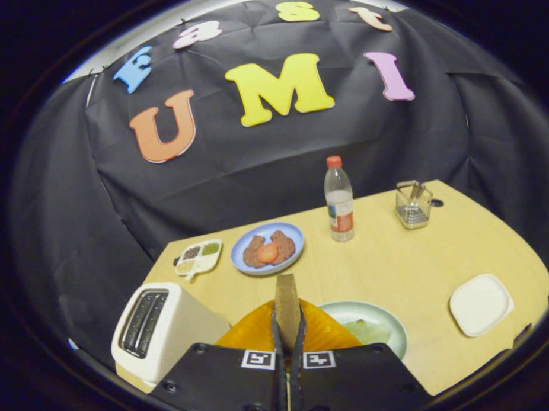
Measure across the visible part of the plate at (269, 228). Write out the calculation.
Physical size ≈ 21.7 cm
Edges: (231, 261), (304, 237)
Size in pixels = sqrt((304 - 231)^2 + (261 - 237)^2) = 77 px
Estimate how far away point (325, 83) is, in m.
0.551
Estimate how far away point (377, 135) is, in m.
0.668
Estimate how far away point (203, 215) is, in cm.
77.6
